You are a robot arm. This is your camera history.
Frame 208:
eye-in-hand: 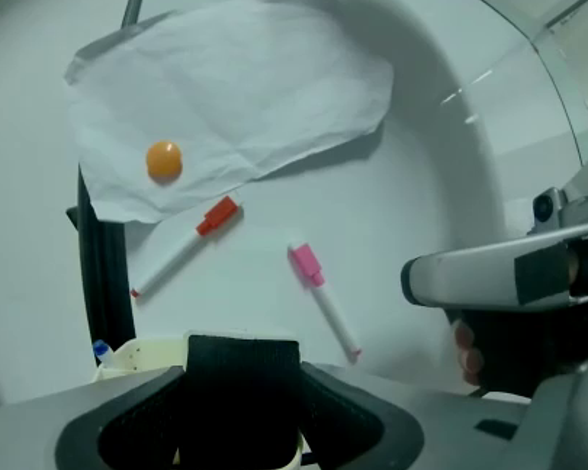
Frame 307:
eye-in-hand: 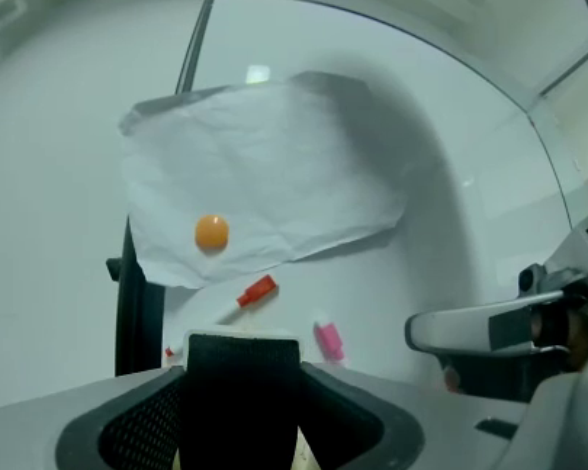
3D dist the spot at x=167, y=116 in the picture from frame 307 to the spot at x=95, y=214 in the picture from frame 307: 13 cm
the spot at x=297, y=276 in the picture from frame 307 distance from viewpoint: 20 cm
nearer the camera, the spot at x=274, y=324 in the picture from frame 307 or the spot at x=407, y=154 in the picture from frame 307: the spot at x=274, y=324 in the picture from frame 307
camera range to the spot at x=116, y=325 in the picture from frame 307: 13 cm
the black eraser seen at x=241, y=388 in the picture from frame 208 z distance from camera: 8 cm
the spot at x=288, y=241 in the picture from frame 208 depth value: 18 cm
